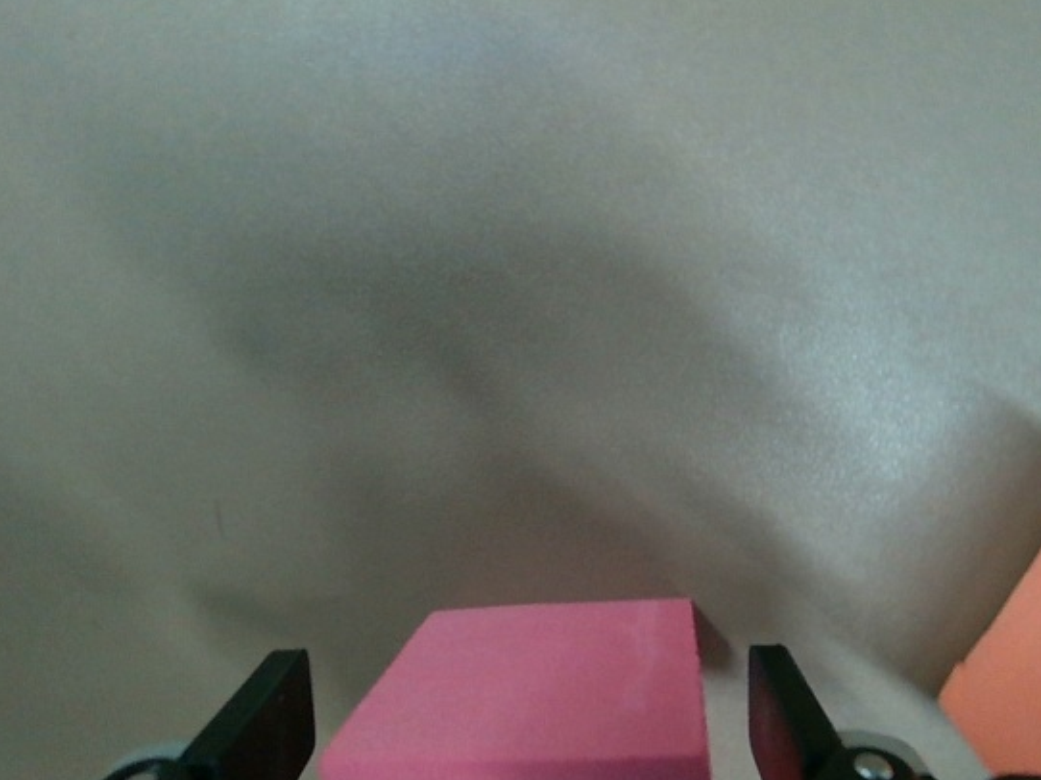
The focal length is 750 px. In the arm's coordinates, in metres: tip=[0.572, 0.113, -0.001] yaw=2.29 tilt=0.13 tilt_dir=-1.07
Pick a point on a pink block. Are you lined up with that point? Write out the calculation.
Pink block: pixel (534, 723)
Going straight down, the gripper lands at: (531, 659)
Gap right in the picture ≈ 0.010 m
Gap up in the picture ≈ 0.011 m (as if seen from straight overhead; perspective puts the point's pixel below the landing spot)
Picture right, in the arm's axes = (cos(yaw), sin(yaw)) = (cos(2.29), sin(2.29)) = (-0.659, 0.752)
Picture up, in the arm's axes = (-sin(yaw), cos(yaw)) = (-0.752, -0.659)
Move = gap right · picture right + gap up · picture up = 0.010 · (-0.659, 0.752) + 0.011 · (-0.752, -0.659) = (-0.015, 0.000) m
Target = tip + move = (0.572, 0.113) + (-0.015, 0.000) = (0.557, 0.113) m
Distance to move = √((-0.015)² + 0.000²) = 0.015 m
Lined up (within 0.02 m)? 0.015 < 0.02, so yes
